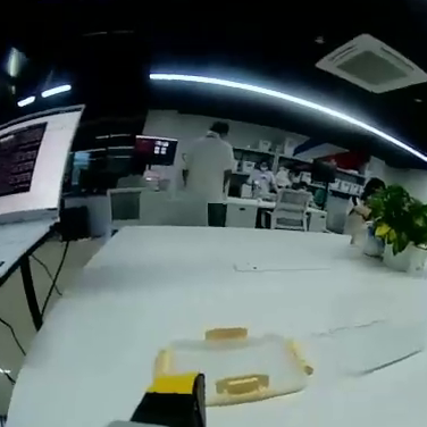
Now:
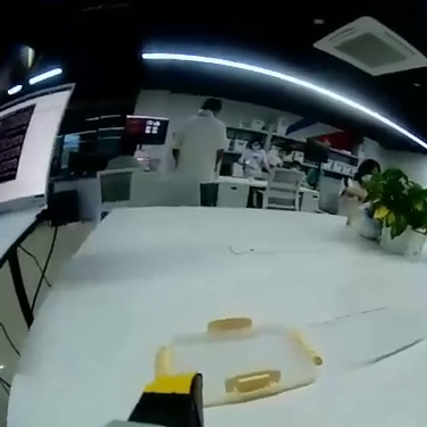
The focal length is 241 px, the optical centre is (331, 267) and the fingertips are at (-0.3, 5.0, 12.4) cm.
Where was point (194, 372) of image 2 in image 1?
[196, 372]
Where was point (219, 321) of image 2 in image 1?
[217, 330]
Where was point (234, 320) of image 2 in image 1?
[230, 330]
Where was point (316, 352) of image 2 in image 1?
[306, 362]
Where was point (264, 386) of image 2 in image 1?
[253, 390]
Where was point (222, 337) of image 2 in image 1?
[219, 345]
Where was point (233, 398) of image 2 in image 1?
[224, 399]
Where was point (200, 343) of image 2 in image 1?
[198, 349]
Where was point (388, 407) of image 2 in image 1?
[380, 414]
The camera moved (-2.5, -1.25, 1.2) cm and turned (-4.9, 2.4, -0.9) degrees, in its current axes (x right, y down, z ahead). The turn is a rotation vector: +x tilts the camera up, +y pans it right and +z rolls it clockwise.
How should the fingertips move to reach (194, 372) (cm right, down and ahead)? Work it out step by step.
In image 1: (196, 372)
Lens distortion: too large to triangulate
Depth by eye ≈ 22.4 cm
Right of the camera ≈ -15.8 cm
Down from the camera ≈ 12.1 cm
From the fingertips = (right, down, depth) - fingertips = (-15.8, 12.1, 22.4) - (-0.3, 5.0, 12.4) = (-15.5, 7.1, 10.0) cm
If I closed now, would that point be between the fingertips? no
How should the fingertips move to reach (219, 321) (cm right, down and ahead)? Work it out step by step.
In image 1: (217, 330)
Lens distortion: too large to triangulate
Depth by eye ≈ 27.2 cm
Right of the camera ≈ -14.0 cm
Down from the camera ≈ 6.8 cm
From the fingertips = (right, down, depth) - fingertips = (-14.0, 6.8, 27.2) - (-0.3, 5.0, 12.4) = (-13.7, 1.8, 14.8) cm
If I closed now, would that point be between the fingertips? no
